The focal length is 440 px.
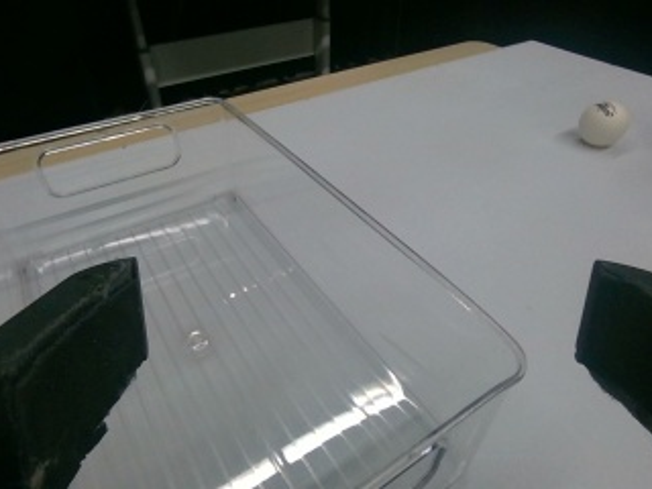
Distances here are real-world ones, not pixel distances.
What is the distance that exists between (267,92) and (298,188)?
1.152 ft

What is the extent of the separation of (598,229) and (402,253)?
22.2 cm

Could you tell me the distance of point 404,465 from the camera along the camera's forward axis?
0.410 ft

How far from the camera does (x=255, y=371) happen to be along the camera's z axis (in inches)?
9.04

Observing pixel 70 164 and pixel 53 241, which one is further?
pixel 70 164

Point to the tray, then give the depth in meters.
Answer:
(318, 188), 0.226 meters

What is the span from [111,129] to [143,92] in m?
1.54

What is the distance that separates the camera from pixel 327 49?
6.270ft

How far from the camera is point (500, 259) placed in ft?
0.99

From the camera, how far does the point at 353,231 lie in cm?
21.4

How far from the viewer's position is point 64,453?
6.3 cm

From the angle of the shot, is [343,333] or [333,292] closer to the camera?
[343,333]

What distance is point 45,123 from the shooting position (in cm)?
131.5

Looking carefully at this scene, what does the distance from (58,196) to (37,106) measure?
125.9cm

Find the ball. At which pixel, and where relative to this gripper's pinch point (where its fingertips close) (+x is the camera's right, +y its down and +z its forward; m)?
(602, 123), offset (0.237, -0.115, 0.279)

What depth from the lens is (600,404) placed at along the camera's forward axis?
22.2 cm

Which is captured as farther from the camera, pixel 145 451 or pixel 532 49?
pixel 532 49

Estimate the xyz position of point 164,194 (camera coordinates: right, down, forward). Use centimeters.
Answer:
(-12.1, -3.7, 32.9)

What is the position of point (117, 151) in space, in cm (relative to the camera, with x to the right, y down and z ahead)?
(-19.3, -8.5, 40.5)
